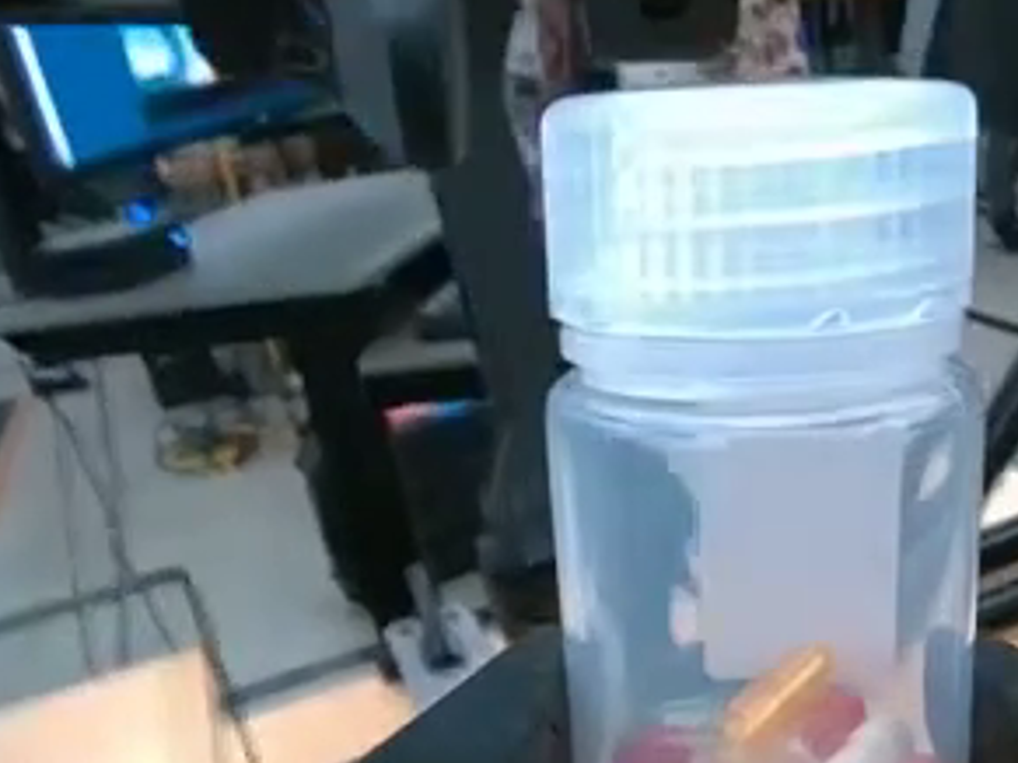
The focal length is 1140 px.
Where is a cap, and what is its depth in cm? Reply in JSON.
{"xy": [753, 204], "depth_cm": 7.5}
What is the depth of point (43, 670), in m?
2.37
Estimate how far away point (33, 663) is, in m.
2.40
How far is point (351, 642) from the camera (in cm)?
234.6
